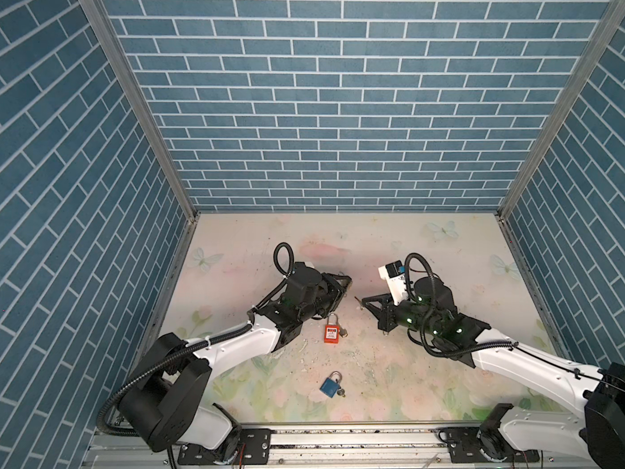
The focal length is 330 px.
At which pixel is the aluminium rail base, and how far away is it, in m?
(319, 465), 0.735 m
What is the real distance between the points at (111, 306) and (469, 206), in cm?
120.6
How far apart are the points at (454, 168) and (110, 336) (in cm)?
113.0
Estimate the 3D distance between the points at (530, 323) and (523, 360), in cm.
52.1
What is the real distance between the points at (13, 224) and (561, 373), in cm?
92.0
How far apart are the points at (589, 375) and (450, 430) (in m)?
0.409
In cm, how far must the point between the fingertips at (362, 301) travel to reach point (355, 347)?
18.2
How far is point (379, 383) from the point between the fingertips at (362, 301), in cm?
23.3
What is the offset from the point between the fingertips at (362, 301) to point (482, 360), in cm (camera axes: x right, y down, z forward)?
18.9, 6.2, -22.8
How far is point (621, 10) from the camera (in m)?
0.756
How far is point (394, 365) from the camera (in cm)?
87.9
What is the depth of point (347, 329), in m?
0.941
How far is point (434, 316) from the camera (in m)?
0.627
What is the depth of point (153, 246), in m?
1.022
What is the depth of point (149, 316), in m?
1.010
